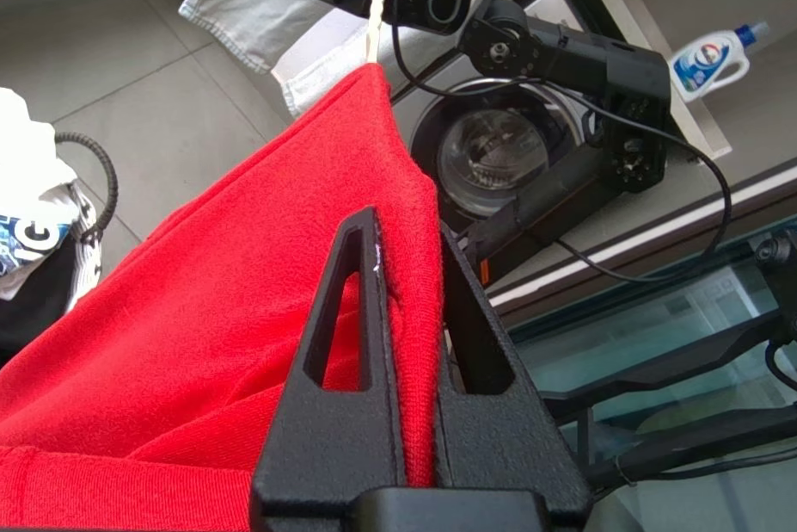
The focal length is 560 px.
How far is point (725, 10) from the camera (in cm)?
172.2
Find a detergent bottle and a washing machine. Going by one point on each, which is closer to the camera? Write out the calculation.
Detergent bottle: pixel (711, 60), depth ~ 148.3 cm
Washing machine: pixel (491, 156), depth ~ 166.6 cm
Depths: 148.3 < 166.6
Closer to the camera: detergent bottle
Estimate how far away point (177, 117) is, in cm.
138.8
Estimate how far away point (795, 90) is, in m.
1.528
